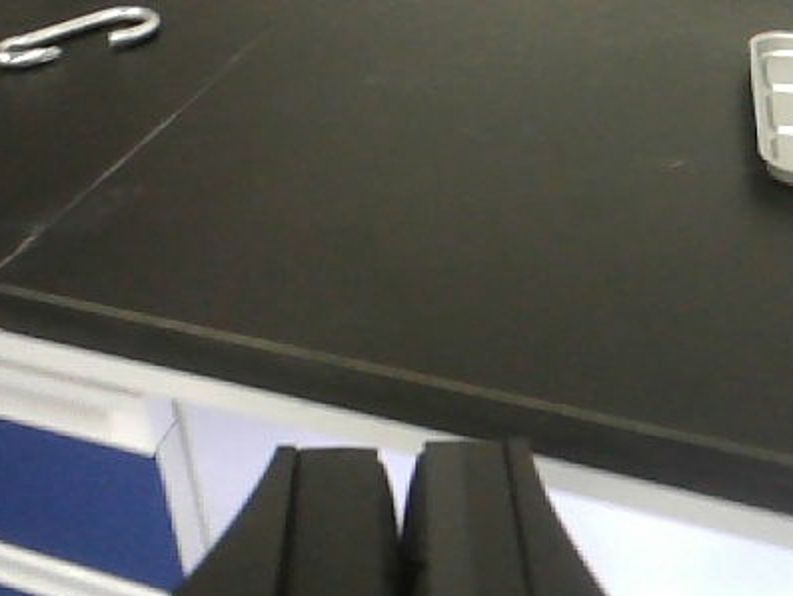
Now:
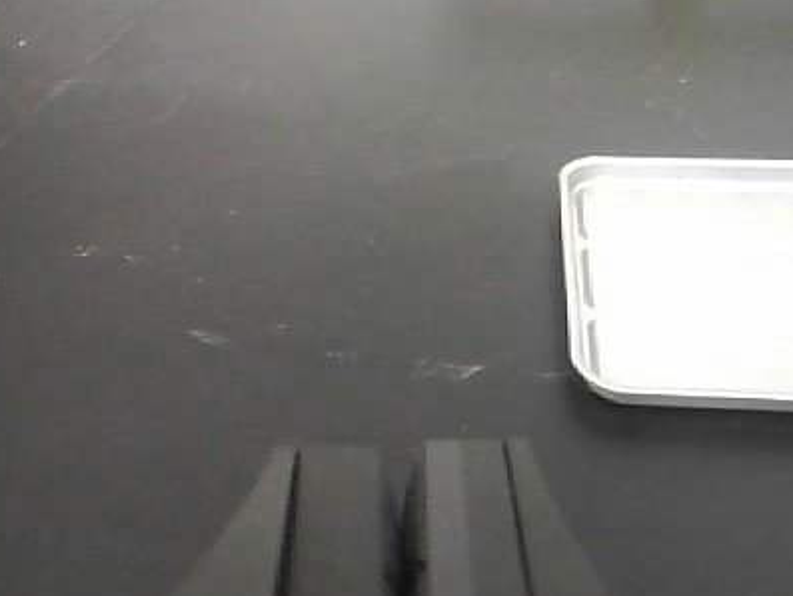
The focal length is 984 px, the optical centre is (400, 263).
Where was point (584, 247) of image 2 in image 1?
[768, 93]
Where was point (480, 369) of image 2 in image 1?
[682, 163]
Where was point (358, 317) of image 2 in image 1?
[585, 128]
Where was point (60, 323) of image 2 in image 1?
[362, 118]
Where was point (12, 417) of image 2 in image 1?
[339, 167]
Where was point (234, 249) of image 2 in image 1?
[484, 83]
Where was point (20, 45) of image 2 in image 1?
out of view
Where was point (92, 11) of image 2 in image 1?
out of view
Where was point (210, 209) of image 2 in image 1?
[462, 58]
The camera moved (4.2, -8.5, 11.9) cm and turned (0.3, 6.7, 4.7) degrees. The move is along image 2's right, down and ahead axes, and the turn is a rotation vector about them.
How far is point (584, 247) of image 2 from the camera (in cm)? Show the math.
Match in image 1: (768, 93)
Lens distortion: small
Without the rotation = (768, 93) rotated by (-0.3, -6.7, -4.7) degrees = (627, 80)
Parallax in y = 80 - 247 = -167 px
Pixels from centre = 80 - 263 = -183 px
Depth = (focal length * move down - pixels from centre * move ahead) / parallax = (984 * (-8.5) - (-183) * 11.9) / (-167) = (-8364 - (-2177.7)) / (-167) = -6186.3 / (-167) = 37.0 cm
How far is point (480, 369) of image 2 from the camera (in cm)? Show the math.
Match in image 1: (682, 163)
Lens distortion: small
Without the rotation = (682, 163) rotated by (-0.3, -6.7, -4.7) degrees = (552, 153)
Parallax in y = 153 - 369 = -216 px
Pixels from centre = 153 - 263 = -110 px
Depth = (focal length * move down - pixels from centre * move ahead) / parallax = (984 * (-8.5) - (-110) * 11.9) / (-216) = (-8364 - (-1309)) / (-216) = -7055 / (-216) = 32.7 cm
